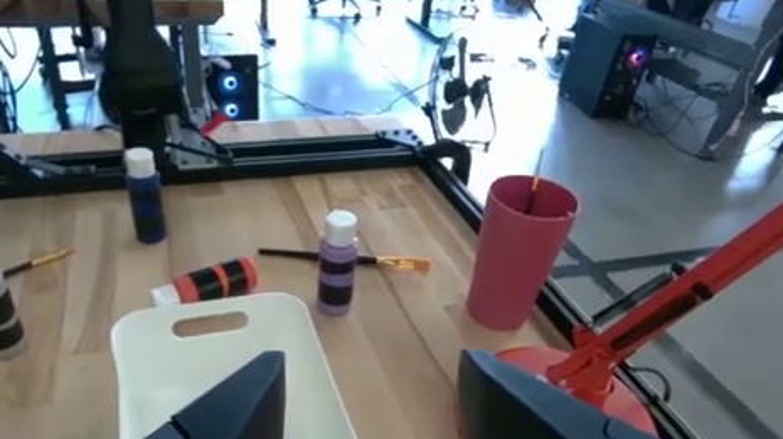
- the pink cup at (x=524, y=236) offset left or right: Right: 14.7 cm
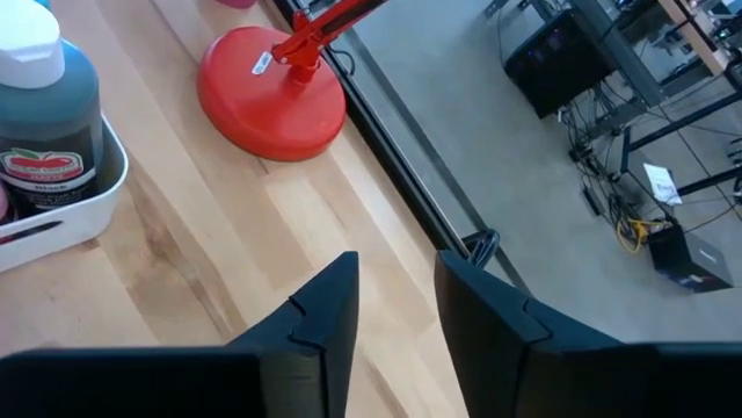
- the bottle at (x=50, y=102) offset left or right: Left: 14.2 cm
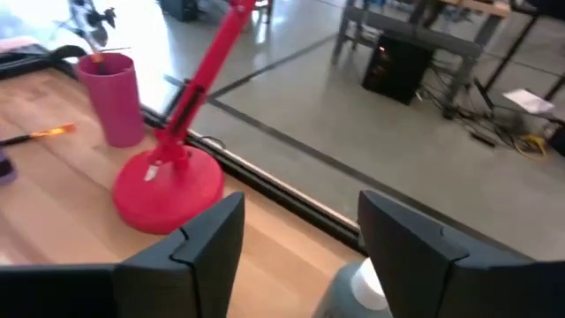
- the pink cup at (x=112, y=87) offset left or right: Left: 23.9 cm
